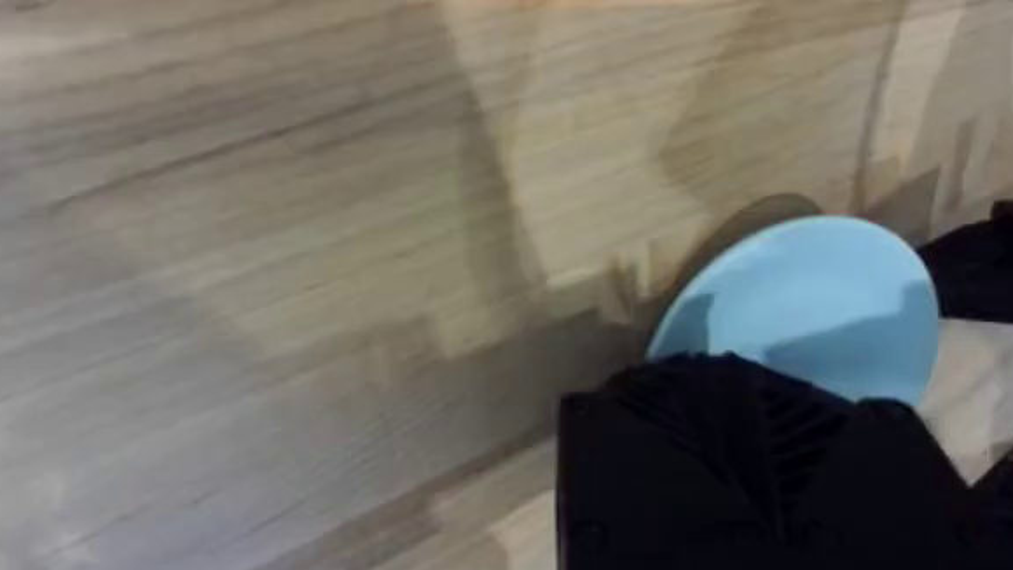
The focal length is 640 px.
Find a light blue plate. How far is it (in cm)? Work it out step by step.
Position in the image: (809, 299)
Edges: (696, 277), (936, 325)
Size in pixels = sqrt((936 - 696)^2 + (325 - 277)^2) = 245 px
Real size: about 7.5 cm
Depth = focal length * real size / size in pixels = 640 * 7.5 / 245 = 19.6 cm
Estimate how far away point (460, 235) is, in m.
0.148
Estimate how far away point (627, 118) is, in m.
0.163
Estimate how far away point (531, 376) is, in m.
0.180
